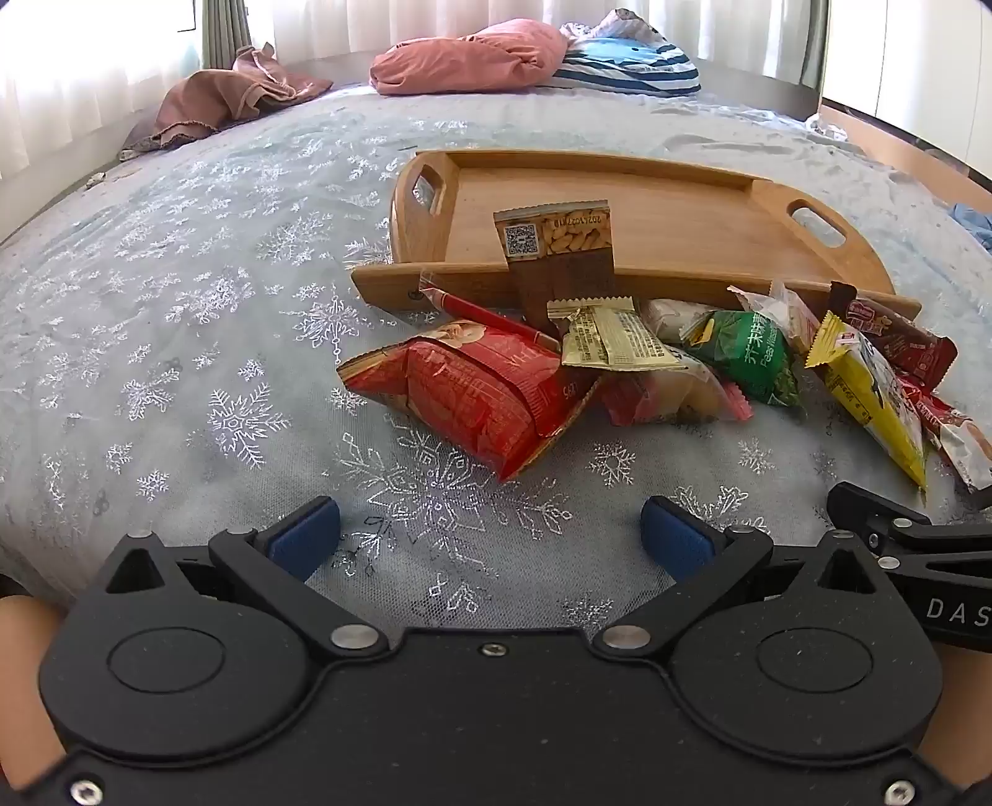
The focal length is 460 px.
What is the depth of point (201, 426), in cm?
17.1
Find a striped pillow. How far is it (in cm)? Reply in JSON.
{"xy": [614, 66], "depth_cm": 106.9}
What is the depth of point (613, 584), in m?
0.128
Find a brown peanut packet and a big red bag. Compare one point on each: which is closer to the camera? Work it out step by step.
Brown peanut packet: pixel (556, 247), depth ≈ 20.5 cm
Big red bag: pixel (490, 390), depth ≈ 14.2 cm
Compare the depths: 14.2 < 20.5
Closer: big red bag
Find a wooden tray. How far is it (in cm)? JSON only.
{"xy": [694, 230], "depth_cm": 31.1}
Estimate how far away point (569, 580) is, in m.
0.129
